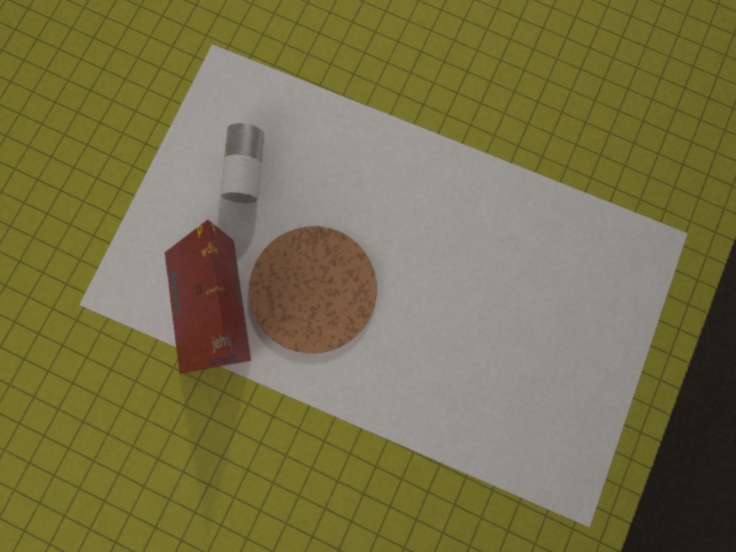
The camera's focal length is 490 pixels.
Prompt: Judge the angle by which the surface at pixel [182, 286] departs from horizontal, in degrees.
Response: 49 degrees

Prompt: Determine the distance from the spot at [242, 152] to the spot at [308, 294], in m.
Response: 0.108 m

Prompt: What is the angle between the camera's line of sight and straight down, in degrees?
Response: 8 degrees

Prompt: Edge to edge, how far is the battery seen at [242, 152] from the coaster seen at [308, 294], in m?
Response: 0.029 m

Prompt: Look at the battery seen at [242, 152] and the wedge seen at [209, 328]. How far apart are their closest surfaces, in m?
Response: 0.027 m

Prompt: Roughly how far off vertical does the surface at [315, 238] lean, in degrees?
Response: 90 degrees

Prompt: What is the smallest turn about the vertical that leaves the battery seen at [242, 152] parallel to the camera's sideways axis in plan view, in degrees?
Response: 87 degrees

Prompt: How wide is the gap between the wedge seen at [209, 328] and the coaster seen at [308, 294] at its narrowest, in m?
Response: 0.006 m

